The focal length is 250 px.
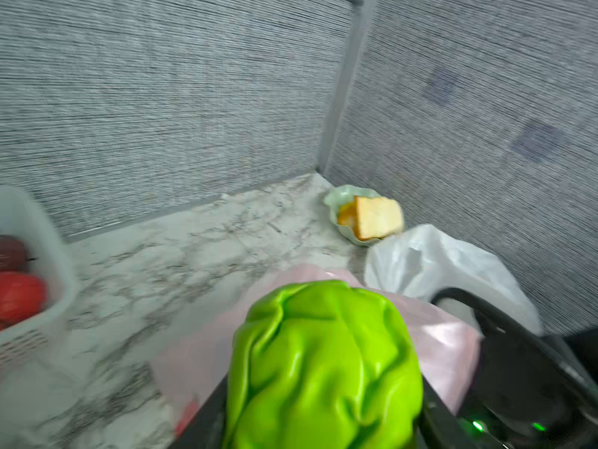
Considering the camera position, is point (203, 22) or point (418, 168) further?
point (418, 168)

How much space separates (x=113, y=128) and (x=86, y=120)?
3.8 cm

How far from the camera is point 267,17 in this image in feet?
1.80

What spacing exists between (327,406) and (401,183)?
28.66 inches

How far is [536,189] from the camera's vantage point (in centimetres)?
49.4

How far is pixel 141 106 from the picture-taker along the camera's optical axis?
1.630 feet

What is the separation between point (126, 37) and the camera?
0.43m

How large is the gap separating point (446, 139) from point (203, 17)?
57.1cm

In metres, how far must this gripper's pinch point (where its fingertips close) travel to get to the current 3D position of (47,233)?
0.45

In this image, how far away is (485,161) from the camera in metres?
0.55

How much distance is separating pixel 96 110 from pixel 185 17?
0.21 metres

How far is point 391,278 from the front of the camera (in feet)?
1.69

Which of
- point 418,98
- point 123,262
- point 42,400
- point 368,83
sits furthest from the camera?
point 368,83

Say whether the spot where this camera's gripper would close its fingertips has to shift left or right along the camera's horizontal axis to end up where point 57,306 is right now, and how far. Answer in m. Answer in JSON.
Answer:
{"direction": "left", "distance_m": 0.282}

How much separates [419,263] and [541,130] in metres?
0.34

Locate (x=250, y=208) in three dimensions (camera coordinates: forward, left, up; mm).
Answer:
(651, 121, 36)

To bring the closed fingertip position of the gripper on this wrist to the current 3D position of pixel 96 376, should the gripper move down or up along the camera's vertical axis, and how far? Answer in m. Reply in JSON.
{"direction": "down", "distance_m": 0.138}

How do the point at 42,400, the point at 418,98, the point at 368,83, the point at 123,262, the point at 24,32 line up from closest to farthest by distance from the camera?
the point at 42,400 < the point at 24,32 < the point at 123,262 < the point at 418,98 < the point at 368,83

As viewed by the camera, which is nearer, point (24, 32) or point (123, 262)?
point (24, 32)

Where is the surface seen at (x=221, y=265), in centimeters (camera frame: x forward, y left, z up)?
(51.2, 15.2, -7.7)

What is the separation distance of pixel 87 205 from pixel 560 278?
991 mm

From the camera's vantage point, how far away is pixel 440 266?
0.49 m

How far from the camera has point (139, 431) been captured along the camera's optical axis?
0.32 m

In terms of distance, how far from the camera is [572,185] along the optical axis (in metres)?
0.45

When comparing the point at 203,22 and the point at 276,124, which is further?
the point at 276,124

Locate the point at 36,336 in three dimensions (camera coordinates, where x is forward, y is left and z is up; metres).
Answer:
(0.321, 0.309, -0.124)

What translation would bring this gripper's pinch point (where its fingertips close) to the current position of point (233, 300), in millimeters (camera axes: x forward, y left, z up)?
(369, 124, -77)
